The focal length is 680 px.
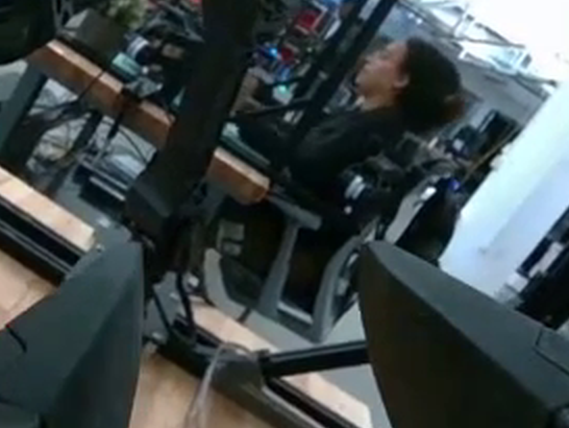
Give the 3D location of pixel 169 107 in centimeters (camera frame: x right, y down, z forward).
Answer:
(-32.7, -30.1, 187.5)

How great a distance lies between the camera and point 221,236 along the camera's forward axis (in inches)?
85.49

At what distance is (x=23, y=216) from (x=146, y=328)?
206 millimetres

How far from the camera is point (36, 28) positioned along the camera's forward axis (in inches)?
15.98

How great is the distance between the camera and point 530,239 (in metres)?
4.884

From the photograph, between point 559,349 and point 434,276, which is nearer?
point 559,349

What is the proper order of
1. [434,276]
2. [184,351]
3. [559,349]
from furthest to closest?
[184,351] > [434,276] > [559,349]

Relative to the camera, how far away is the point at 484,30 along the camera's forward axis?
17.044 ft

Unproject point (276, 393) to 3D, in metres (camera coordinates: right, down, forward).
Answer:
(-0.013, 0.207, 0.809)

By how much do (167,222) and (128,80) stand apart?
123.4 centimetres

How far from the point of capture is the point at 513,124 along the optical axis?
519.2cm

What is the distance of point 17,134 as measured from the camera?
6.480 ft

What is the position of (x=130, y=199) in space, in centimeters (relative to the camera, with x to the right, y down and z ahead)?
(-16.3, -1.5, 69.7)

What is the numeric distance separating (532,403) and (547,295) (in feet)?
2.360

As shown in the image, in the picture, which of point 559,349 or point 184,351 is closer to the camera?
point 559,349

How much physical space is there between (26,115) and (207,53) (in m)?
1.471

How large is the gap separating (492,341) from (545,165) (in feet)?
16.398

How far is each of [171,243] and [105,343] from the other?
625mm

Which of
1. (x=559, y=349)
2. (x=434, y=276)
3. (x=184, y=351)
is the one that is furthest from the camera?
(x=184, y=351)

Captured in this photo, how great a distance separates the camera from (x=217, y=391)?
0.758m

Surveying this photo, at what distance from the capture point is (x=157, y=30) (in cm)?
173.8

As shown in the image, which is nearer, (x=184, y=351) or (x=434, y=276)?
(x=434, y=276)

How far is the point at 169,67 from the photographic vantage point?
1824 millimetres
